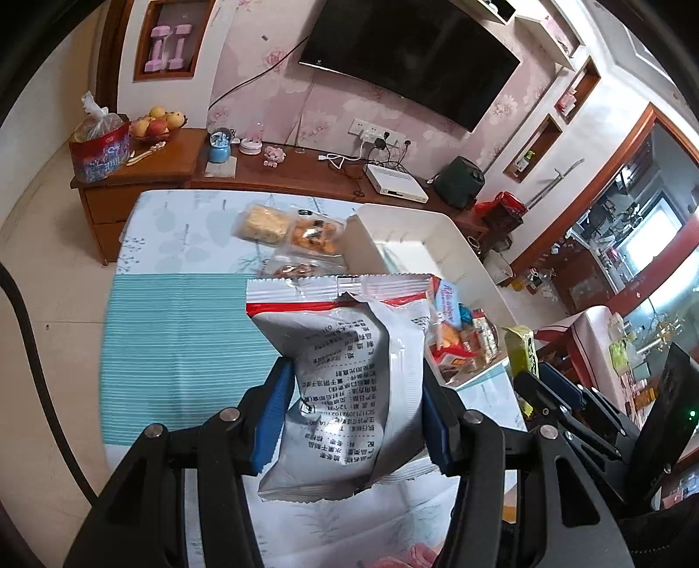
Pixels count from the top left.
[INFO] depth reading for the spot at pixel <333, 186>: 112.2 centimetres.
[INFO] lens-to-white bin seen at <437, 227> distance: 54.3 centimetres.
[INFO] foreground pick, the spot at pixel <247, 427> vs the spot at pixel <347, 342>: The spot at pixel <247, 427>.
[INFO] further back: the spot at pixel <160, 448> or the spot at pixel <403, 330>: The spot at pixel <403, 330>.
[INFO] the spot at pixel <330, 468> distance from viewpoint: 8.5 centimetres.
